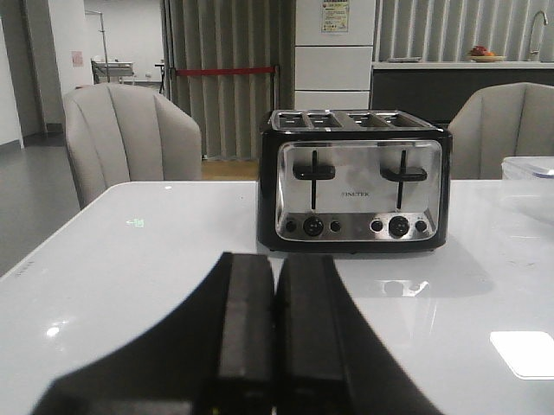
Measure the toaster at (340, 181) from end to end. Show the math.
Actual span ≈ 25.1 cm
Endpoints: (259, 181), (448, 181)
Span in the image = 448 - 259 = 189 px
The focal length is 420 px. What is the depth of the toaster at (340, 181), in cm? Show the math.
Depth = focal length × actual span / span in the image = 420 × 25.1 / 189 = 55.8 cm
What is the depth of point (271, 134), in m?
0.55
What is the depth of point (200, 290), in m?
0.09
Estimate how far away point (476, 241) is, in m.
0.64
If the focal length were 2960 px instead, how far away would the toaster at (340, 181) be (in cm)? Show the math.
Depth = focal length × actual span / span in the image = 2960 × 25.1 / 189 = 393.1 cm
